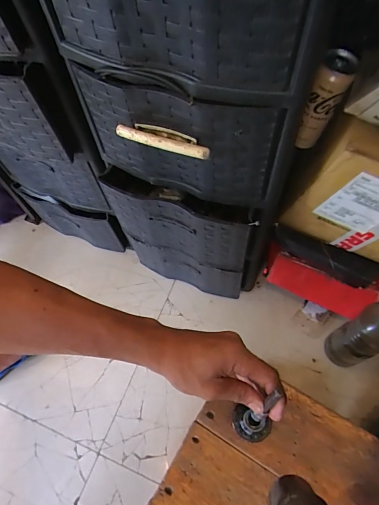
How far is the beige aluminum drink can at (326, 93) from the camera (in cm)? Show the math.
Edges: (348, 51), (297, 148)
True size ≈ 16.6 cm
Size in the image = √((348 - 297)² + (148 - 51)²) = 110 px
Focal length ≈ 340 px
Depth = focal length × true size / size in the image = 340 × 16.6 / 110 = 51.3 cm
